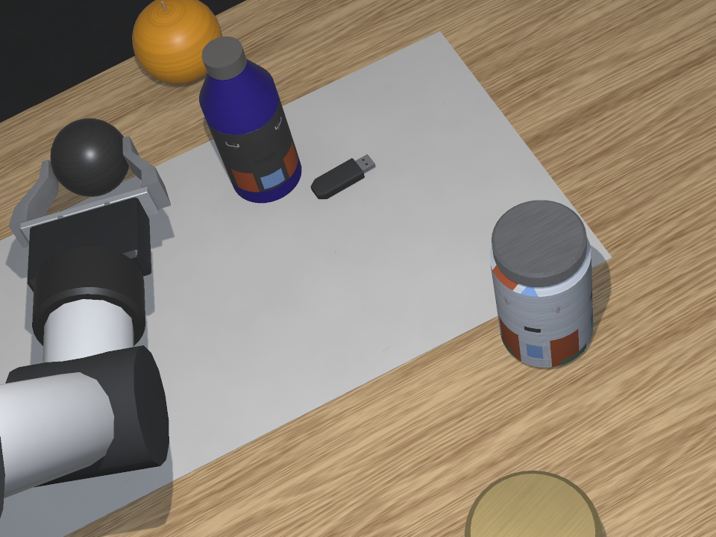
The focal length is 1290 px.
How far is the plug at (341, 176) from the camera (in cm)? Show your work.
Actual size ≈ 5.3 cm
Edge pixels: (314, 192), (372, 160)
Apparent size = √((372 − 314)² + (192 − 160)²) = 66 px
Depth = focal length × actual size ÷ apparent size = 1290 × 5.3 ÷ 66 = 103.6 cm
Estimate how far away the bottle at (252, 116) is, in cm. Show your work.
Actual size ≈ 5.6 cm
Edge pixels: (210, 131), (282, 106)
Apparent size = √((282 − 210)² + (131 − 106)²) = 76 px
Depth = focal length × actual size ÷ apparent size = 1290 × 5.6 ÷ 76 = 95.1 cm
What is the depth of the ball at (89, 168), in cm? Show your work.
Actual size ≈ 5.5 cm
Edge pixels: (81, 119), (95, 196)
Apparent size = √((95 − 81)² + (196 − 119)²) = 78 px
Depth = focal length × actual size ÷ apparent size = 1290 × 5.5 ÷ 78 = 91.0 cm
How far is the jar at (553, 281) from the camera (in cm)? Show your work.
Actual size ≈ 6.3 cm
Edge pixels: (494, 290), (591, 276)
Apparent size = √((591 − 494)² + (290 − 276)²) = 98 px
Depth = focal length × actual size ÷ apparent size = 1290 × 6.3 ÷ 98 = 82.9 cm
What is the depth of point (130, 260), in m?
0.834
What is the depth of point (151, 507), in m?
0.889
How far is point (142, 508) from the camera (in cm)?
89.0
